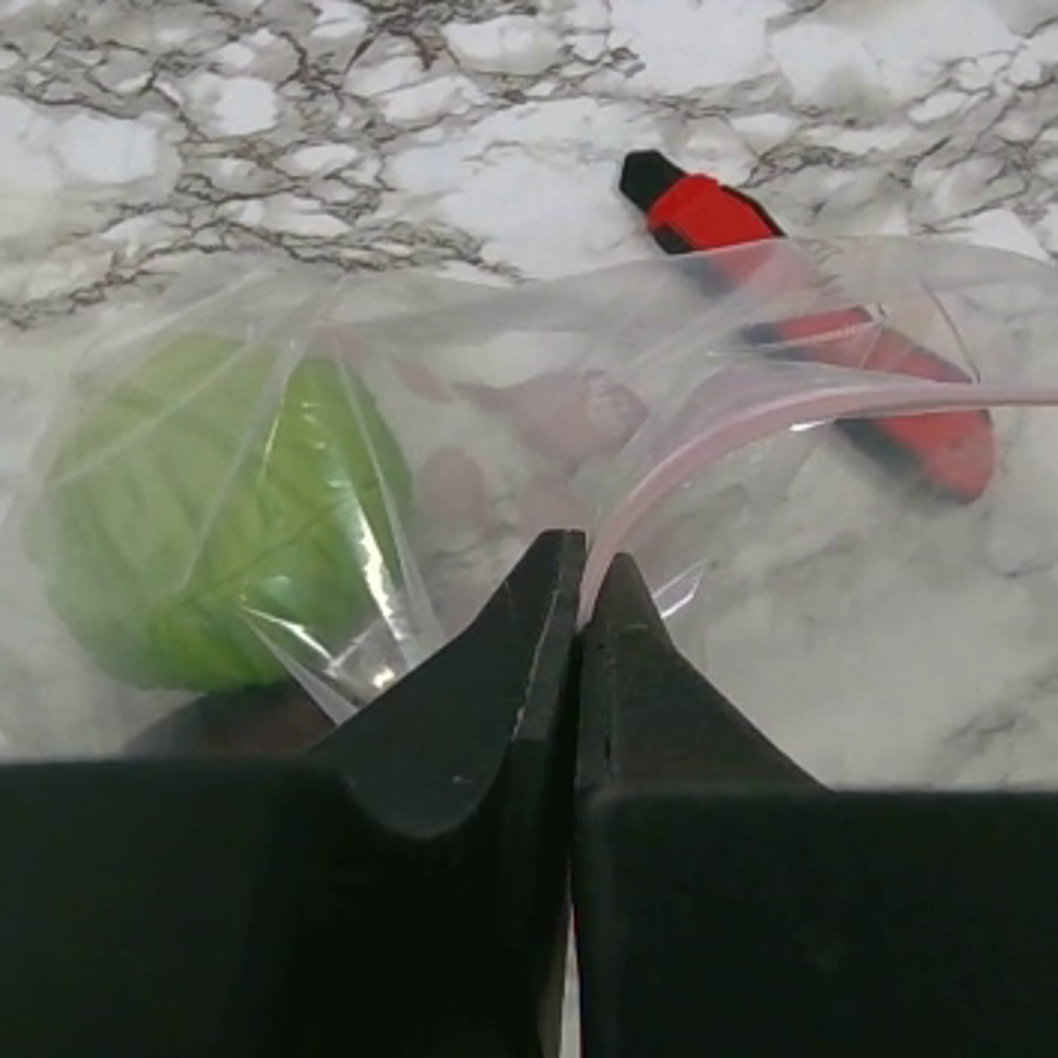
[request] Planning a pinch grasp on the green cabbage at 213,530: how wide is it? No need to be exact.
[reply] roughly 9 centimeters
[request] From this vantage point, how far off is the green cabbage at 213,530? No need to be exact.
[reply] roughly 29 centimeters
